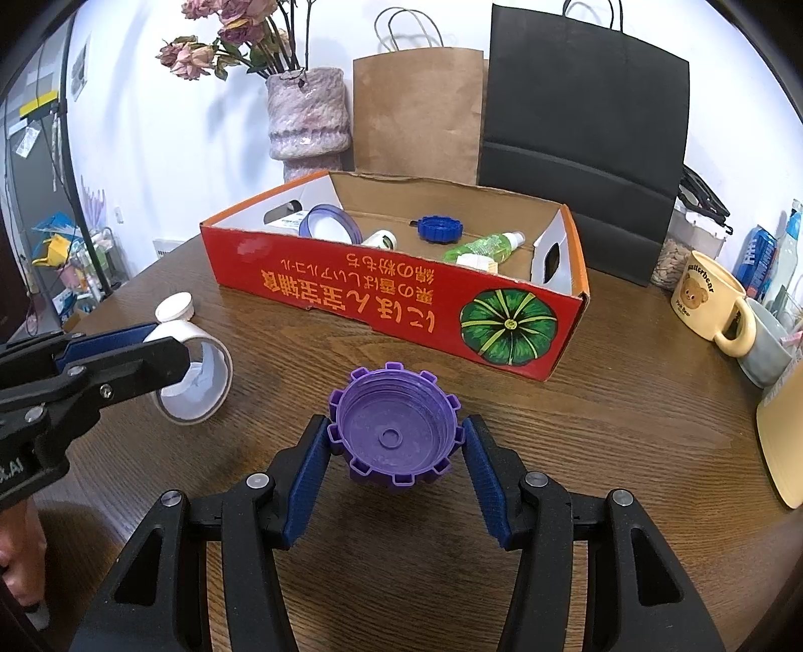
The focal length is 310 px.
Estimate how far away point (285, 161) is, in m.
0.40
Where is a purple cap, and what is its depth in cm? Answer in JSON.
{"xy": [394, 427], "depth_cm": 11.7}
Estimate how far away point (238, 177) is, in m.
0.58
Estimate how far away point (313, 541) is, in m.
0.12
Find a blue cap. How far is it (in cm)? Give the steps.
Location: (439, 229)
Endpoints: (417, 228), (462, 232)
Apparent span = √((462 − 417)² + (232 − 228)²) = 45 px
Physical span ≈ 5.2 cm
Depth = focal length × physical span ÷ apparent span = 310 × 5.2 ÷ 45 = 35.8 cm
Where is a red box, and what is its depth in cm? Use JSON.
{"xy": [401, 306], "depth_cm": 19.9}
